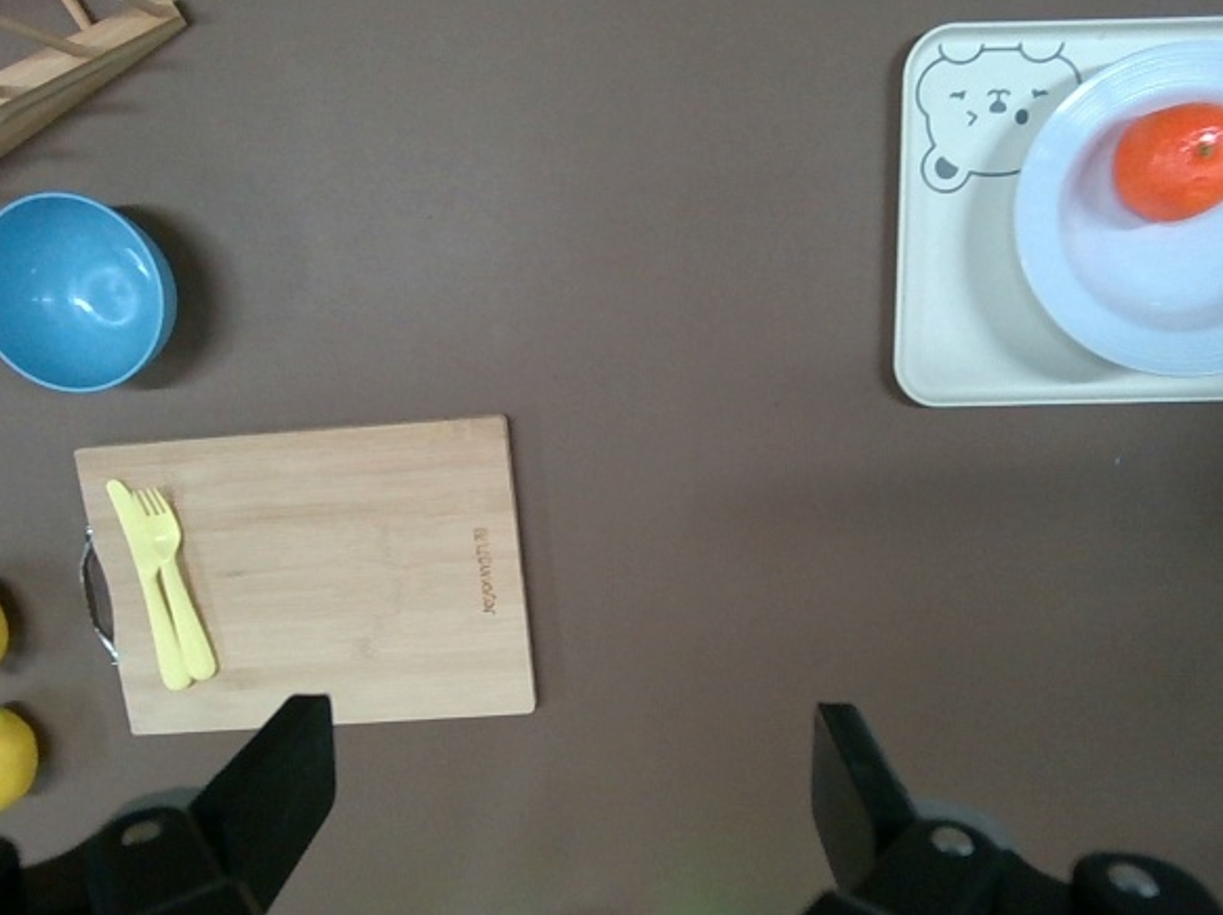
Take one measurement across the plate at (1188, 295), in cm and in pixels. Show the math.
True span ≈ 22.7 cm
Edge pixels: (1153, 47), (1153, 373)
Apparent span = 373 − 47 = 326 px
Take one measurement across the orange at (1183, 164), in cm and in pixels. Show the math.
True span ≈ 7.1 cm
Edge pixels: (1168, 110), (1197, 213)
Apparent span = √((1197 − 1168)² + (213 − 110)²) = 107 px
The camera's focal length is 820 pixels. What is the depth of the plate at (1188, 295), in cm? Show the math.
Distance from the camera = focal length × true span ÷ apparent span = 820 × 22.7 ÷ 326 = 57.1 cm
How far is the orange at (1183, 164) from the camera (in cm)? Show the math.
Distance from the camera = focal length × true span ÷ apparent span = 820 × 7.1 ÷ 107 = 54.4 cm
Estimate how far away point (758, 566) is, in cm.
63.4
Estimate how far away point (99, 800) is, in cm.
67.7
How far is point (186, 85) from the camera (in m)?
0.57
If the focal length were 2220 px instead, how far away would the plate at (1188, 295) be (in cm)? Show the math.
Distance from the camera = focal length × true span ÷ apparent span = 2220 × 22.7 ÷ 326 = 154.6 cm
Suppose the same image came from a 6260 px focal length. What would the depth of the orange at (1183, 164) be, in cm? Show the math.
Distance from the camera = focal length × true span ÷ apparent span = 6260 × 7.1 ÷ 107 = 415.4 cm
